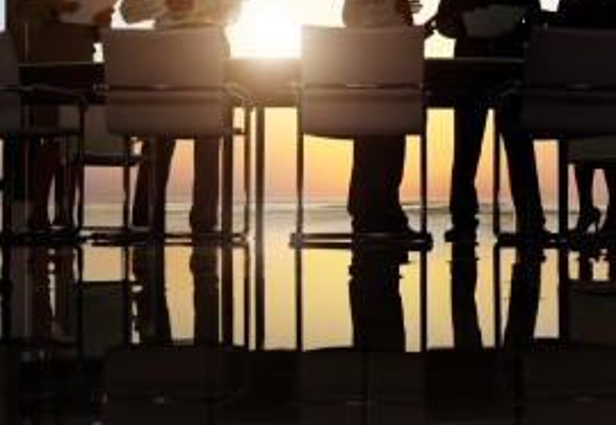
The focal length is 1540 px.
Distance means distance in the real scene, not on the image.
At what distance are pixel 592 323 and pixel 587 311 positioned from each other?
0.29m

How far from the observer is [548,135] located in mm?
6565

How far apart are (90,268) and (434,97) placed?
2246 millimetres

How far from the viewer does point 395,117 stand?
6.57m

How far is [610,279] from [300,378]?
2639mm

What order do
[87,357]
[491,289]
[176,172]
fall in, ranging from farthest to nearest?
[176,172] > [491,289] > [87,357]

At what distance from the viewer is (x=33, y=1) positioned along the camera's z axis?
7410 millimetres

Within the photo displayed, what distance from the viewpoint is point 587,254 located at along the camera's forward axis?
669 centimetres

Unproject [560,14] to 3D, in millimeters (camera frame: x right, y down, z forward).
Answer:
(1168, -914, 7070)

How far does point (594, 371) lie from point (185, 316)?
135 centimetres

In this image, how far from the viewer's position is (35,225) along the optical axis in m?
7.70

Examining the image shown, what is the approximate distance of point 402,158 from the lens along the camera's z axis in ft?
23.8

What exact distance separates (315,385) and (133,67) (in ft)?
13.8

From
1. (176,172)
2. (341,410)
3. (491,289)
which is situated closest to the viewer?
(341,410)

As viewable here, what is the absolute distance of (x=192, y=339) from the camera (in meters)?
3.32

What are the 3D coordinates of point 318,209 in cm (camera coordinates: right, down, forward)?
(10, -3, 1449)

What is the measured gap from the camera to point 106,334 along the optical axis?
3421mm

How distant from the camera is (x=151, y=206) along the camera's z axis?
25.5 ft

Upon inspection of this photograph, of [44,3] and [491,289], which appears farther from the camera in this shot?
[44,3]

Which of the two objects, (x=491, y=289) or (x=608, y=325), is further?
(x=491, y=289)

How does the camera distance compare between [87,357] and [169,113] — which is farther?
[169,113]

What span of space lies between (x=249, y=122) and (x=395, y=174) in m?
0.80

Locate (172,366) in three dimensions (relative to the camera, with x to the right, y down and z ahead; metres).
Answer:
(-0.25, 0.28, 2.86)
